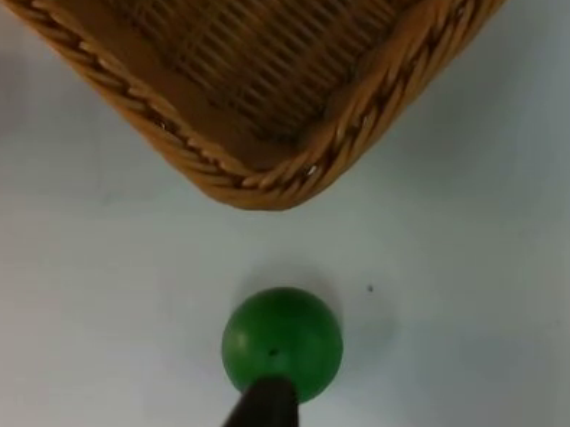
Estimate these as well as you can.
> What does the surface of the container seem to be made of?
It seems to be made of woven wicker or a similar material.
> Distance of the green ball at (280,344) from the lens, in cm?
30.2 centimetres.
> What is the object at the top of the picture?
A brown woven basket
> Camera distance of point (446,358), in cm?
33.6 centimetres.
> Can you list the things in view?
A woven basket, a round green object, a dark gripper tip and a pale surface
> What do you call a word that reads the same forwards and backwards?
A word that reads the same in both directions is called a palindrome.
